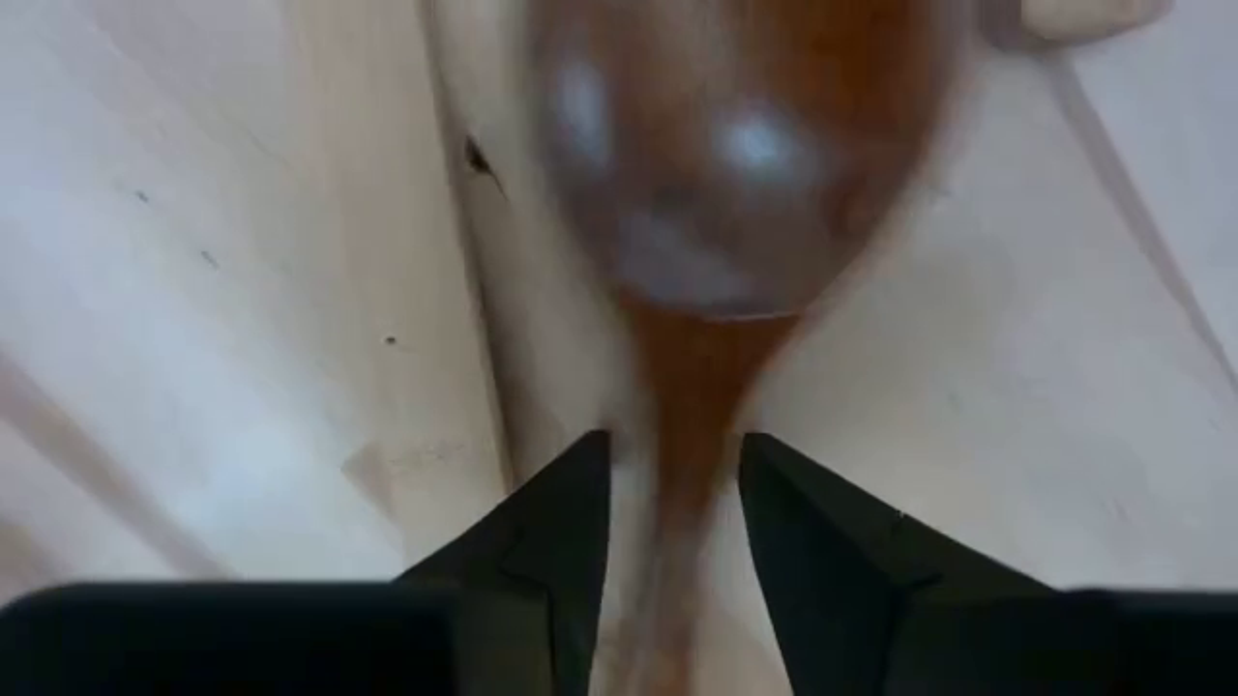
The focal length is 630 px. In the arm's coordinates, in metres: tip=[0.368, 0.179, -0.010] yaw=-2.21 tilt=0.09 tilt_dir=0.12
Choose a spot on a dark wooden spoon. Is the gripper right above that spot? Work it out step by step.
Dark wooden spoon: pixel (737, 113)
Where the gripper would land: (680, 454)
Offset right in the image ≈ 0.007 m
Offset up in the image ≈ 0.056 m
Image right, in the arm's axes = (cos(yaw), sin(yaw)) = (cos(-2.21), sin(-2.21)) = (-0.597, -0.803)
Image up, in the arm's axes = (-sin(yaw), cos(yaw)) = (0.803, -0.597)
Move = offset right × image right + offset up × image up = 0.007 × (-0.597, -0.803) + 0.056 × (0.803, -0.597) = (0.041, -0.039) m
Target = tip + move = (0.368, 0.179) + (0.041, -0.039) = (0.409, 0.140) m
Length of the move = √(0.041² + (-0.039)²) = 0.057 m
Lined up (within 0.02 m)? 0.057 ≥ 0.02, so no
